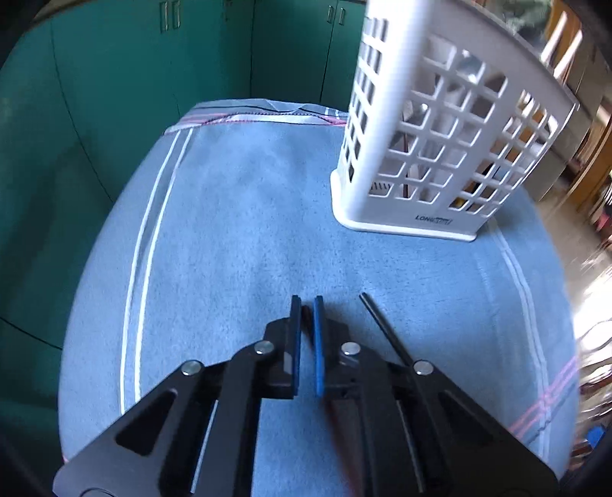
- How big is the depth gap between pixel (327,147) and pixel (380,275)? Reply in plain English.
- 0.06 m, approximately.
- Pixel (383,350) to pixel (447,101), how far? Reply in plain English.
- Roughly 0.13 m in a straight line.
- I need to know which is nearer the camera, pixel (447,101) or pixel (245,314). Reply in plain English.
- The nearer one is pixel (447,101).
